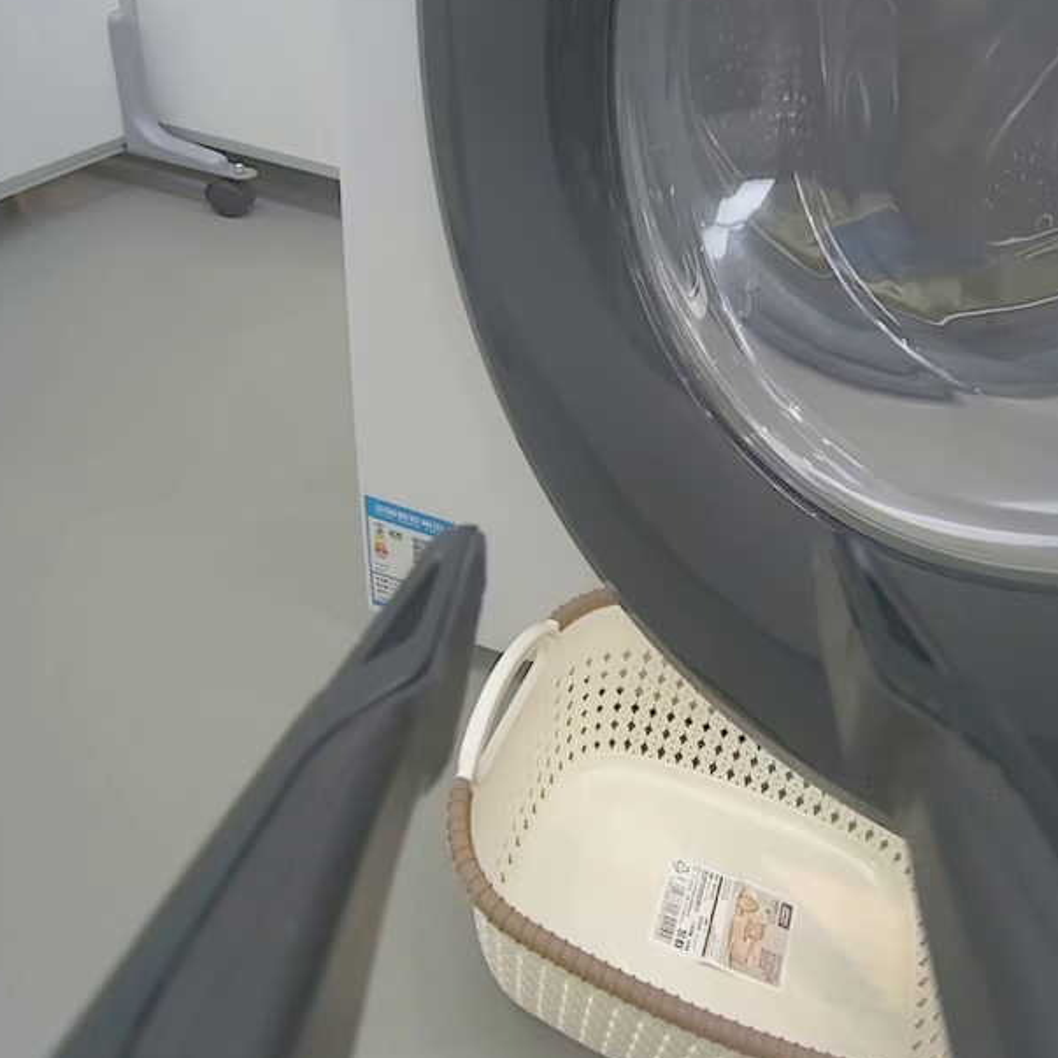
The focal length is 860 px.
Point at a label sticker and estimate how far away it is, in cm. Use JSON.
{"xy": [723, 918], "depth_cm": 51.2}
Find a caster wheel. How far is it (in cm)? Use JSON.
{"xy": [232, 193], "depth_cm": 115.2}
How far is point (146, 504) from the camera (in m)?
0.731
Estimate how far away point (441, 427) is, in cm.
51.2
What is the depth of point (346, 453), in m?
0.811
